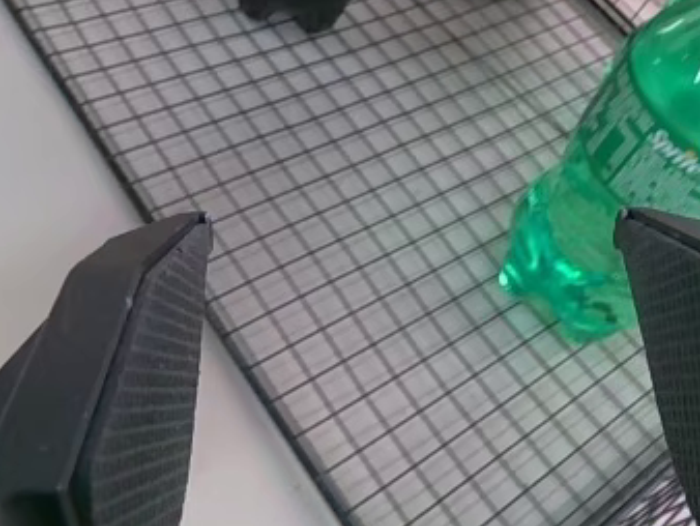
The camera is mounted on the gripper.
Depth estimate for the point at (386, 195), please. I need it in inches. 12.0 inches, roughly.
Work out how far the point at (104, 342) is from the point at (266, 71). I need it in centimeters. Somewhere around 26.4 centimeters.
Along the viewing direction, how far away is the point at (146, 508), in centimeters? About 7.4 centimeters from the camera.
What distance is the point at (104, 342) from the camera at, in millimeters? Looks like 71 millimeters.
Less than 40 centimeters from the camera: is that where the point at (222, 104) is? Yes.
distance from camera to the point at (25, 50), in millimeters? It's roughly 291 millimeters from the lens.
